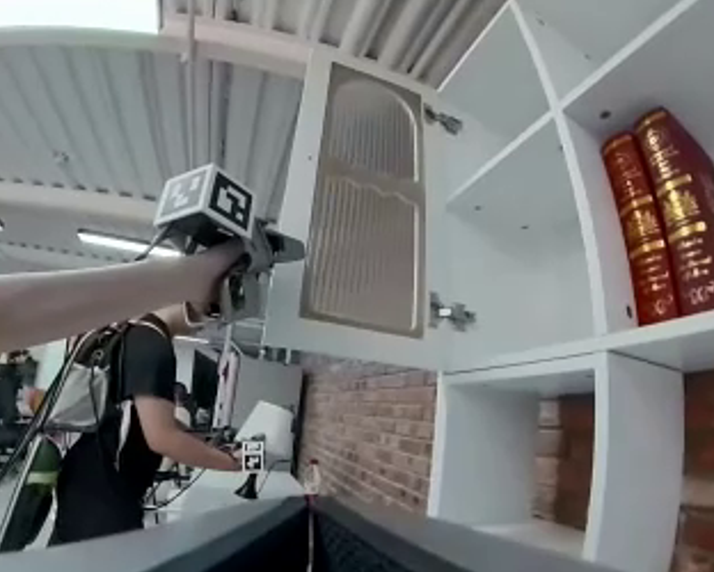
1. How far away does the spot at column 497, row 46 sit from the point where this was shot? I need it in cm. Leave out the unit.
63.4
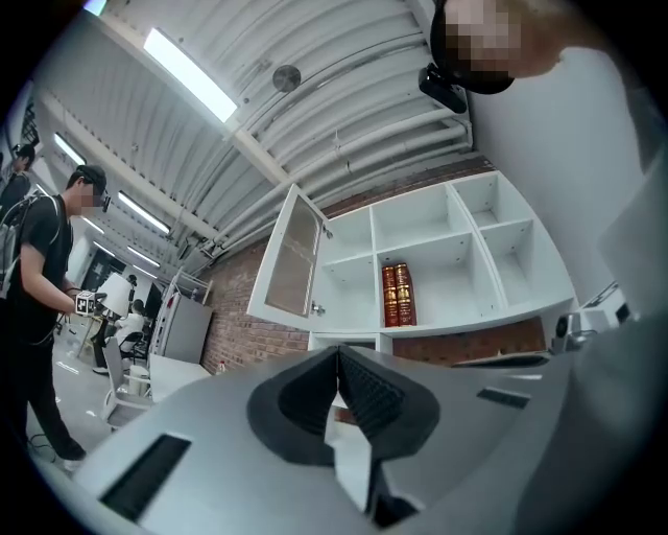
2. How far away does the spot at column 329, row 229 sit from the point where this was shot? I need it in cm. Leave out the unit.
91.6
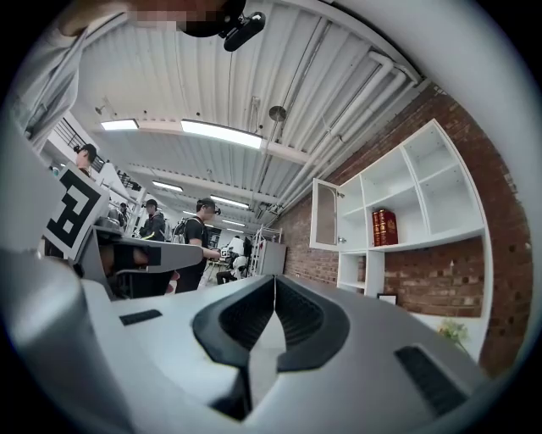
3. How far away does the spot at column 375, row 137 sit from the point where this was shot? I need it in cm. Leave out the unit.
109.6
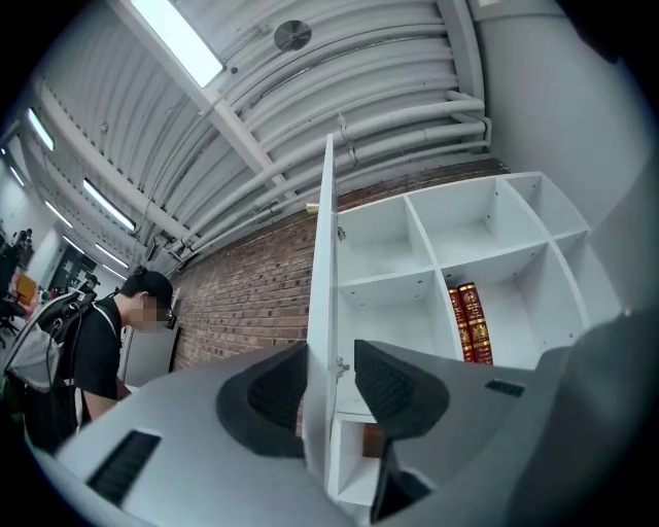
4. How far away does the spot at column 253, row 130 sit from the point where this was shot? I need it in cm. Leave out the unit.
102.4
